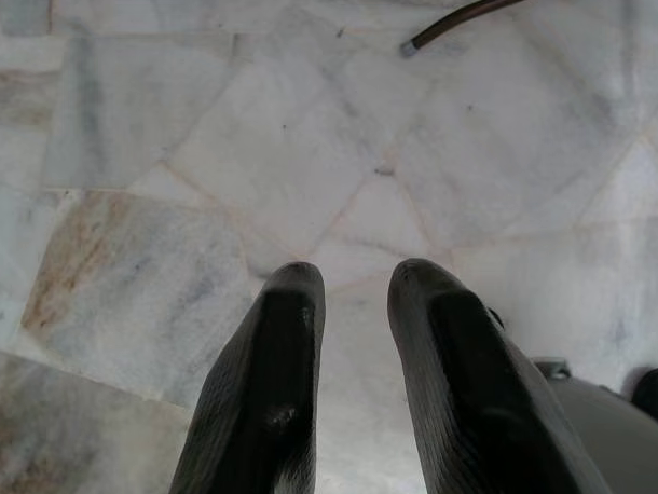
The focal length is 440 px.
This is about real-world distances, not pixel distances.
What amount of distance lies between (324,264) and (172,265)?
256mm

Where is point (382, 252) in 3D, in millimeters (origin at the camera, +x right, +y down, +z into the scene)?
(84, 10, 688)

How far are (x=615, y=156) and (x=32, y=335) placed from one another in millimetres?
998

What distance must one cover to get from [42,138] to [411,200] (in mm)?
708

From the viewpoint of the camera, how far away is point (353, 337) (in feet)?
2.18

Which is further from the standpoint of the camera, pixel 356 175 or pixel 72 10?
pixel 72 10

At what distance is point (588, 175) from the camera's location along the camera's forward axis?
2.226ft

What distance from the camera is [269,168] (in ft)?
2.43

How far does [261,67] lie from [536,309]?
621mm

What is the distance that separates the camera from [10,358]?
28.78 inches

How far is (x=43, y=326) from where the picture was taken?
73.5 centimetres

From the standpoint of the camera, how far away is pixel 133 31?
85.4 cm

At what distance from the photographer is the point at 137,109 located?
2.682ft

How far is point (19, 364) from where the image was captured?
72.7cm

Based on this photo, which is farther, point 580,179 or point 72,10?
point 72,10

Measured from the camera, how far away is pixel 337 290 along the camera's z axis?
0.68 metres

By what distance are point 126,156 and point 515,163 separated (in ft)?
2.21

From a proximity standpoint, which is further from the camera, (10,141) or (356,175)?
(10,141)

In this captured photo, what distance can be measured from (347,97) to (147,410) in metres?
0.61

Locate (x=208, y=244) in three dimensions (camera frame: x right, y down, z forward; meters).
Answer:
(-0.200, -0.004, 0.726)

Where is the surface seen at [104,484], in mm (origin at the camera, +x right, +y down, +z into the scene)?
(-349, 369, 670)
